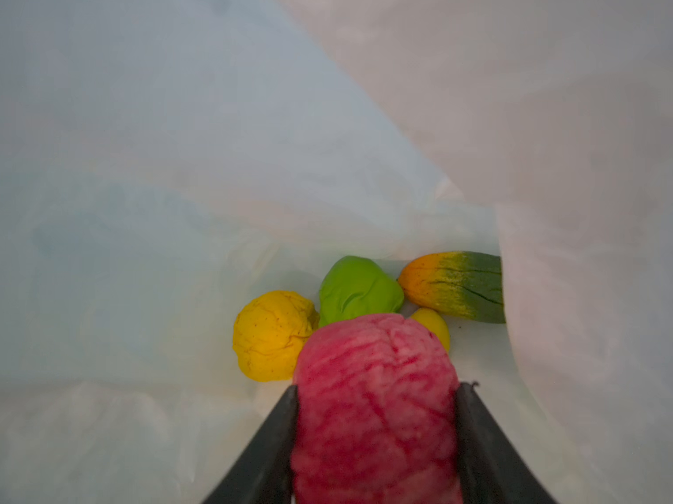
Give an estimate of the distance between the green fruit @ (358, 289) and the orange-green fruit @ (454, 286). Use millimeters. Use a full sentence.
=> Between the green fruit @ (358, 289) and the orange-green fruit @ (454, 286), the distance is 79 mm.
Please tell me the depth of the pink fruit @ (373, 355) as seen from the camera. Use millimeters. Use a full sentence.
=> From the viewpoint of this photo, the pink fruit @ (373, 355) is 88 mm away.
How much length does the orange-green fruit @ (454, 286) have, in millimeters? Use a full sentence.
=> The true length of the orange-green fruit @ (454, 286), not its pixel size, is 84 mm.
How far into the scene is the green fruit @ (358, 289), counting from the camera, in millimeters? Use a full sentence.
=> From the viewpoint of this photo, the green fruit @ (358, 289) is 233 mm away.
